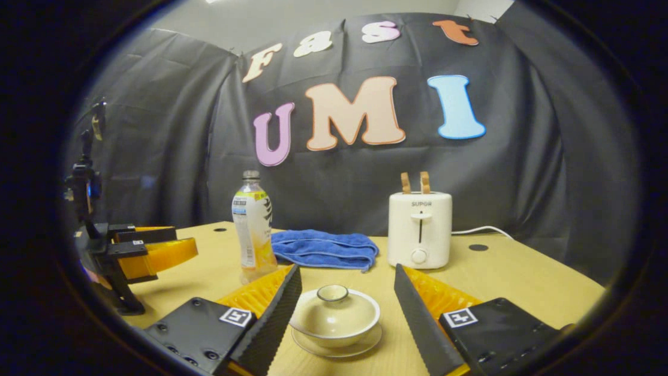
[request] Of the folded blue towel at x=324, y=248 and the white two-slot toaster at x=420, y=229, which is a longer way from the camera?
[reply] folded blue towel
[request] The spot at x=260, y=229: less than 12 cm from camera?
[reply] No
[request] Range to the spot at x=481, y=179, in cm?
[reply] 53.2
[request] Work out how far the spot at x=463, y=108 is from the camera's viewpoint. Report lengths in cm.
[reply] 55.6
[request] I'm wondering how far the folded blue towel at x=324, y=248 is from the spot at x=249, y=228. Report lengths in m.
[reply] 0.218
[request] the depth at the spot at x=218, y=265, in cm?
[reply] 38.1
